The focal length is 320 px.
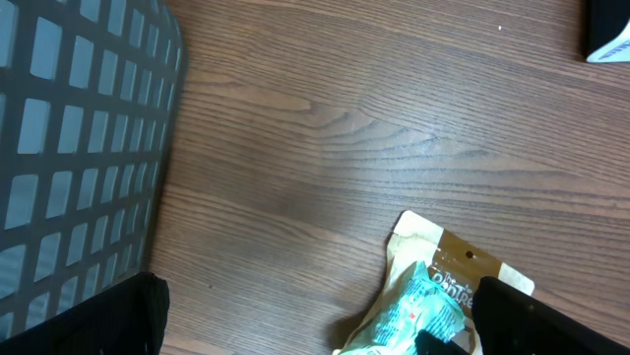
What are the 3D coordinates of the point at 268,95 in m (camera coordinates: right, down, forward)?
(-0.050, -0.084, 0.326)

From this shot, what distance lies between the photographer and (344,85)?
32.2 cm

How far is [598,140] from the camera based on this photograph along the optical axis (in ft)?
1.040

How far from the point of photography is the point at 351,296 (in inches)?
13.36

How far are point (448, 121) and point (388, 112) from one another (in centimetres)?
6.1

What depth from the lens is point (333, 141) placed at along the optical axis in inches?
12.87

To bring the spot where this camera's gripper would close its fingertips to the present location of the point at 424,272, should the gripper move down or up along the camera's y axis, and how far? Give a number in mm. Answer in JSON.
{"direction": "down", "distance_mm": 55}

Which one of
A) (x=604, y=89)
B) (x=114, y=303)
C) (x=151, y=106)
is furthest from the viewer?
(x=604, y=89)

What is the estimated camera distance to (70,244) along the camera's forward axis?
0.196 m

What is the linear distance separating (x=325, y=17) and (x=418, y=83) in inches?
4.51

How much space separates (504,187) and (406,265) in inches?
5.11

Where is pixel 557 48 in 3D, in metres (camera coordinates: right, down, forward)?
(0.238, -0.128, 0.313)

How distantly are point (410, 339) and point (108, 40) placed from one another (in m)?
0.316

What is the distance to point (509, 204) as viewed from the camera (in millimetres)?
326

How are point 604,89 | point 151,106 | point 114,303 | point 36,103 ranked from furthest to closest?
point 604,89 > point 151,106 > point 36,103 > point 114,303

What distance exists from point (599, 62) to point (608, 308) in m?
0.250

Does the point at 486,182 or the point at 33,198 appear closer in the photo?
the point at 33,198

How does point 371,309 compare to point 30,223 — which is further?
point 371,309

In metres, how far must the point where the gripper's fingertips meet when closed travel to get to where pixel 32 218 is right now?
0.159

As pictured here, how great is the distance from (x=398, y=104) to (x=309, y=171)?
112mm

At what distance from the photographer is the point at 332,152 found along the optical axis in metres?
0.328

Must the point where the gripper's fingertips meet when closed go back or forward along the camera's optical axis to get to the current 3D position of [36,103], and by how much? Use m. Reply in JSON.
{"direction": "forward", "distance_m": 0.052}

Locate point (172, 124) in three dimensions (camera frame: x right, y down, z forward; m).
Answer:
(-0.148, -0.055, 0.327)

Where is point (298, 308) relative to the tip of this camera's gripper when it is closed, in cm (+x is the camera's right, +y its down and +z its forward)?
(-1.9, 10.6, 24.8)

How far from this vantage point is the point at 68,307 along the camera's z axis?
206mm

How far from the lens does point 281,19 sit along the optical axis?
320 millimetres

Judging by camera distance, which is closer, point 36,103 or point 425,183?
point 36,103
